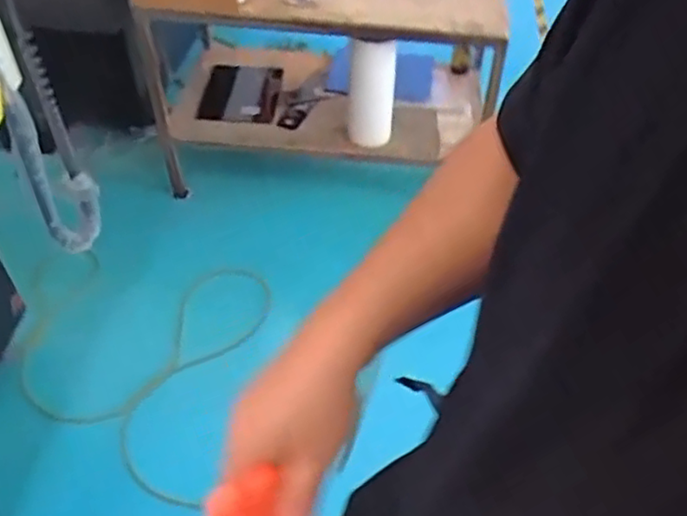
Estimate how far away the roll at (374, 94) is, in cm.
180.6
